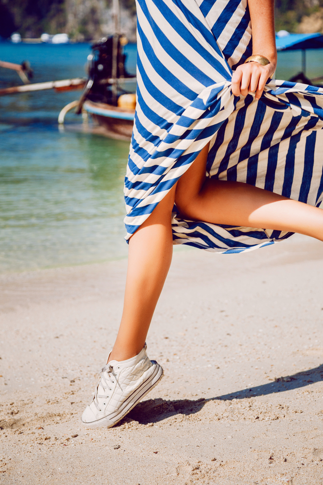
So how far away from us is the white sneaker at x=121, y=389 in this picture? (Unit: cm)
About 182.1cm.

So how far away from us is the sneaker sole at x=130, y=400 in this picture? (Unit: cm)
About 183.9cm.

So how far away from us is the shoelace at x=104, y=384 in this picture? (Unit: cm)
About 184.1cm.

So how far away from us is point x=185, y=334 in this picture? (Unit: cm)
About 251.9cm.

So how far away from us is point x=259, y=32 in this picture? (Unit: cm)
About 169.9cm.

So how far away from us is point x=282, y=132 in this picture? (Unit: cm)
About 184.3cm.

